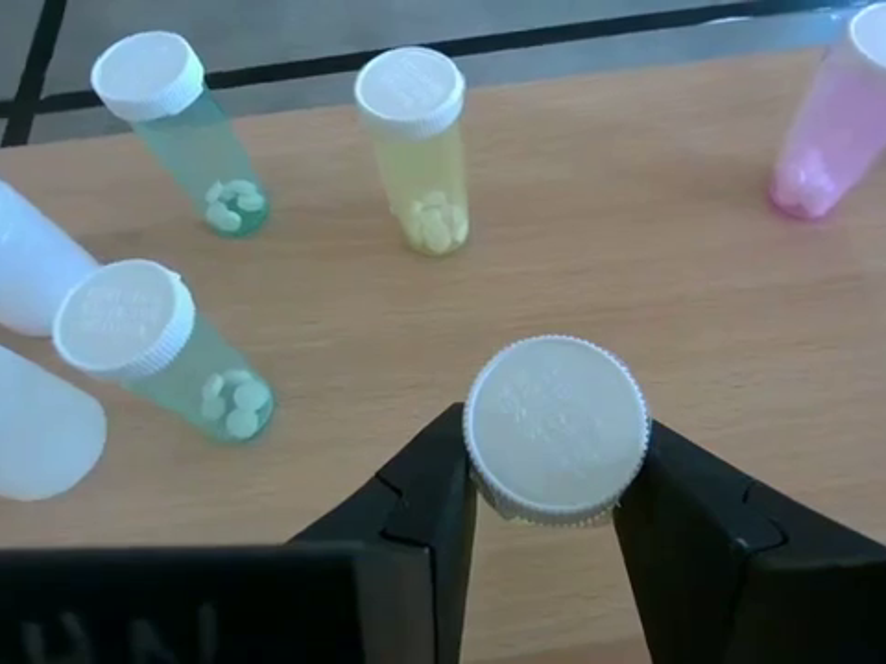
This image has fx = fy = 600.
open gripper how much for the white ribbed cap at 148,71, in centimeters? About 2.7 cm across.
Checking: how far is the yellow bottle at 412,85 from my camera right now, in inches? Its depth is about 5.9 in.
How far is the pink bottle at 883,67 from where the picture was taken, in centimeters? Looks like 14.7 cm.
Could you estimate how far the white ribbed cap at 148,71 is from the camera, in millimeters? It's about 155 mm away.
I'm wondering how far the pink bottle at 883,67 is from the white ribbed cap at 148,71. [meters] Approximately 0.187 m.
